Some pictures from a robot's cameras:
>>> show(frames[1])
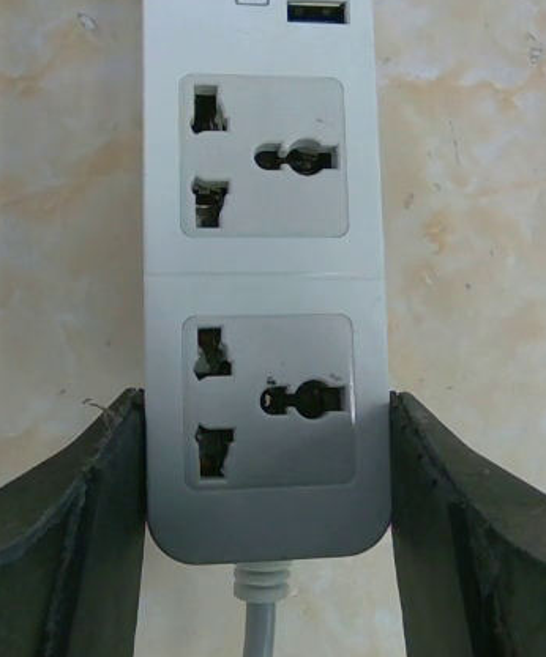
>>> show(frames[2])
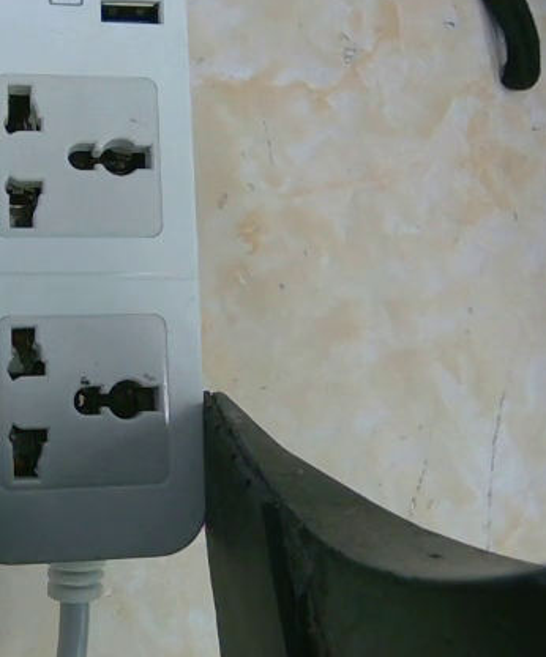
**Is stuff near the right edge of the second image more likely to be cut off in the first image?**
Yes.

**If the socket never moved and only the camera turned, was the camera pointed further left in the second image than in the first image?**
No.

